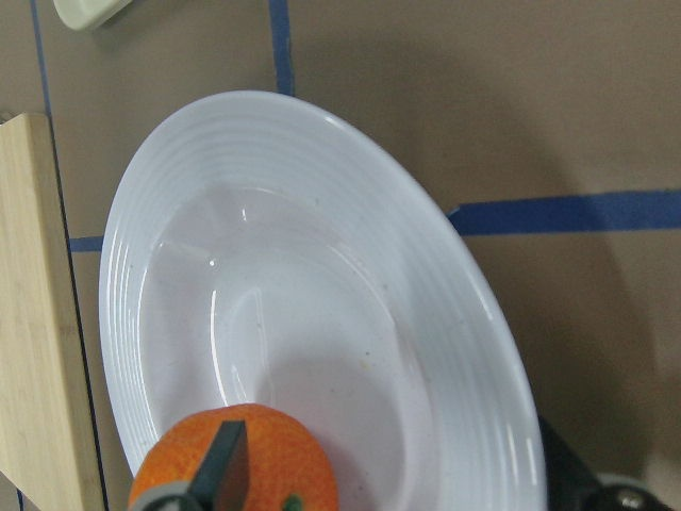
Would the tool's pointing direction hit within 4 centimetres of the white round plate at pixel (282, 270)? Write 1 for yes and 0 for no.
0

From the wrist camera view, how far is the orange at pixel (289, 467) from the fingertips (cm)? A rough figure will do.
3

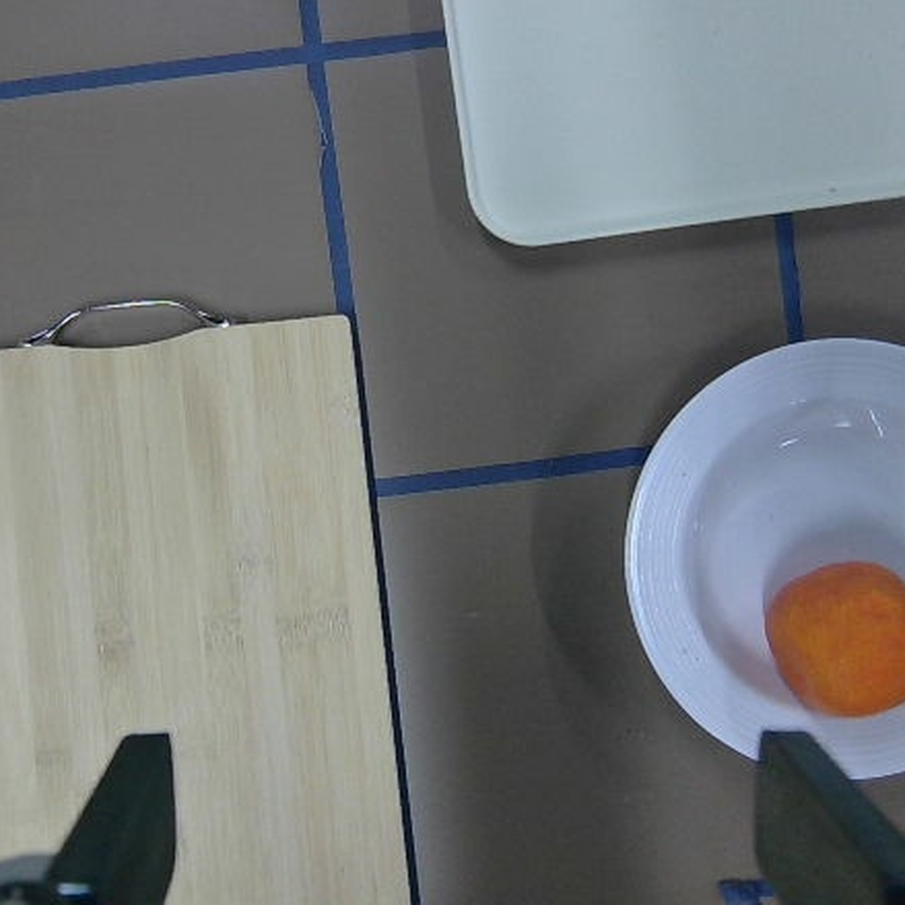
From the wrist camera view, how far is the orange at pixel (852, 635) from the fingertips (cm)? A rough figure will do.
36

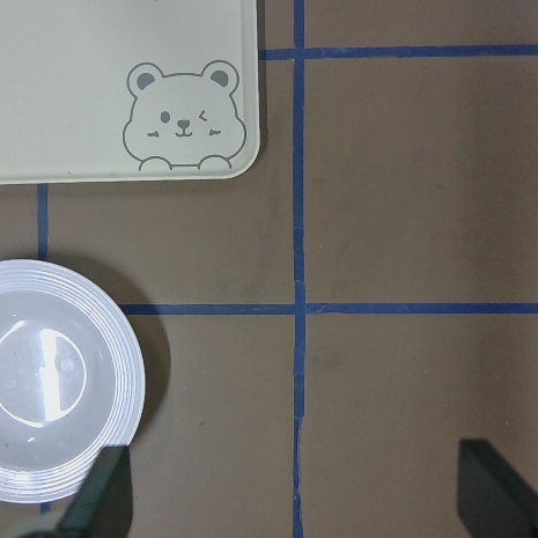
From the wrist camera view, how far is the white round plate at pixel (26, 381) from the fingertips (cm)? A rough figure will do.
42

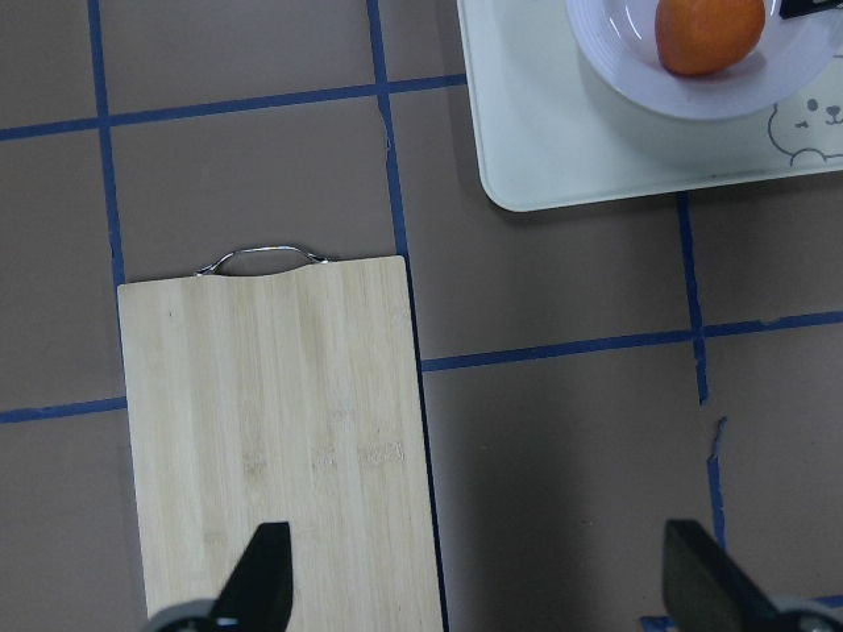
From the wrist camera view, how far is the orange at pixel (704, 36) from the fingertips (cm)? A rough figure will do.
44

